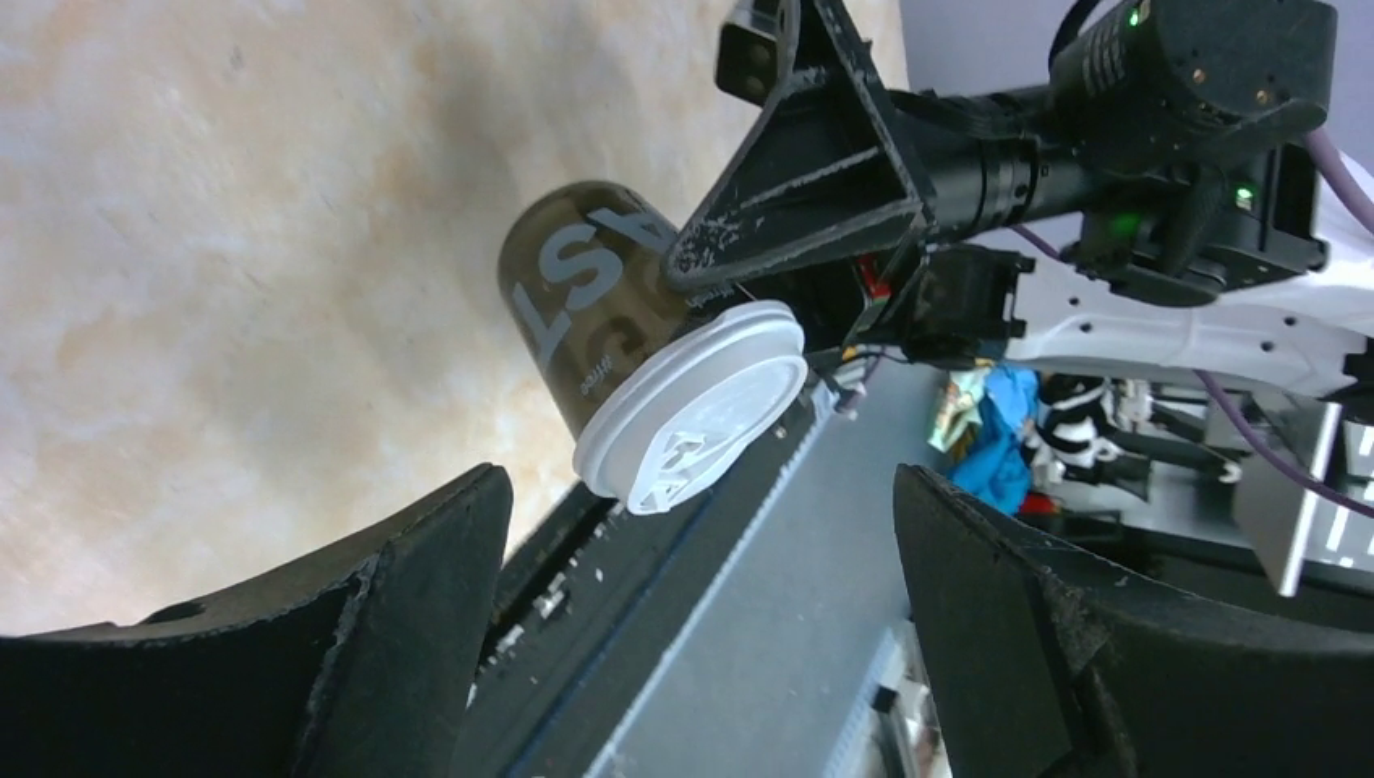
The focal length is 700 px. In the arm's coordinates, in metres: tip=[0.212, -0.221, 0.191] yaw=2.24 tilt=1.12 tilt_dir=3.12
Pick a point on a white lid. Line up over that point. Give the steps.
White lid: at (674, 425)
Going straight down, the gripper lands at: (311, 410)
Offset right in the image ≈ 0.044 m
Offset up in the image ≈ 0.002 m
Image right, in the arm's axes = (cos(yaw), sin(yaw)) = (cos(2.24), sin(2.24)) = (-0.620, 0.784)
Image up, in the arm's axes = (-sin(yaw), cos(yaw)) = (-0.784, -0.620)
Move = offset right × image right + offset up × image up = 0.044 × (-0.620, 0.784) + 0.002 × (-0.784, -0.620) = (-0.029, 0.033) m
Goal = tip + move = (0.212, -0.221) + (-0.029, 0.033) = (0.183, -0.188) m
Length of the move = √((-0.029)² + 0.033²) = 0.044 m
Lined up to begin with (within 0.02 m)? 0.044 ≥ 0.02, so no
